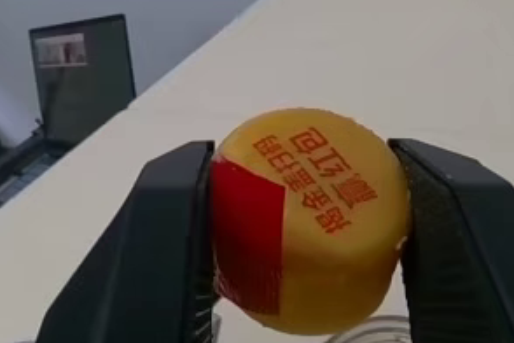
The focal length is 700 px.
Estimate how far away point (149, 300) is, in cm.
6.4
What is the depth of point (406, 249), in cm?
9.0
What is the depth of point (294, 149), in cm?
8.9
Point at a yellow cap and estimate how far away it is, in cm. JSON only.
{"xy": [308, 216], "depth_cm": 8.3}
